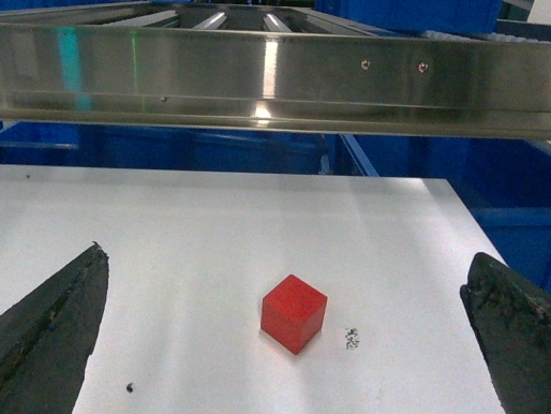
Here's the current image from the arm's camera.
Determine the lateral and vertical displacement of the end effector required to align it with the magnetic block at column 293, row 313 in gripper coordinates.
0.8 inches to the right and 6.9 inches down.
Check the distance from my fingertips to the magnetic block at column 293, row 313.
8.8 inches.
